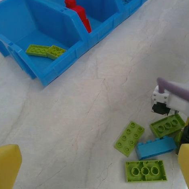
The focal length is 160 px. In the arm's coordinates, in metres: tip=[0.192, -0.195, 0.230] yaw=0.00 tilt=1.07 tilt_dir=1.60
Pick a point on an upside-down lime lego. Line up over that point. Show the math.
Upside-down lime lego: pixel (146, 171)
Where the gripper would land: (106, 185)
Offset right in the image ≈ 0.068 m
Offset up in the image ≈ 0.019 m
Image right, in the arm's axes = (cos(yaw), sin(yaw)) = (cos(0.00), sin(0.00)) = (1.000, 0.000)
Image up, in the arm's axes = (-sin(yaw), cos(yaw)) = (0.000, 1.000)
Move = offset right × image right + offset up × image up = 0.068 × (1.000, 0.000) + 0.019 × (0.000, 1.000) = (0.068, 0.019) m
New position = tip + move = (0.192, -0.195) + (0.068, 0.019) = (0.260, -0.176) m
Distance to move = √(0.068² + 0.019²) = 0.071 m
Lined up before moving (within 0.02 m)? 0.071 ≥ 0.02, so no
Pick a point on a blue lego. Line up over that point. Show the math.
Blue lego: pixel (156, 147)
Where the gripper would land: (106, 185)
Offset right in the image ≈ 0.087 m
Offset up in the image ≈ 0.052 m
Image right, in the arm's axes = (cos(yaw), sin(yaw)) = (cos(0.00), sin(0.00)) = (1.000, 0.000)
Image up, in the arm's axes = (-sin(yaw), cos(yaw)) = (0.000, 1.000)
Move = offset right × image right + offset up × image up = 0.087 × (1.000, 0.000) + 0.052 × (0.000, 1.000) = (0.087, 0.052) m
New position = tip + move = (0.192, -0.195) + (0.087, 0.052) = (0.279, -0.143) m
Distance to move = √(0.087² + 0.052²) = 0.101 m
Lined up before moving (within 0.02 m)? 0.101 ≥ 0.02, so no
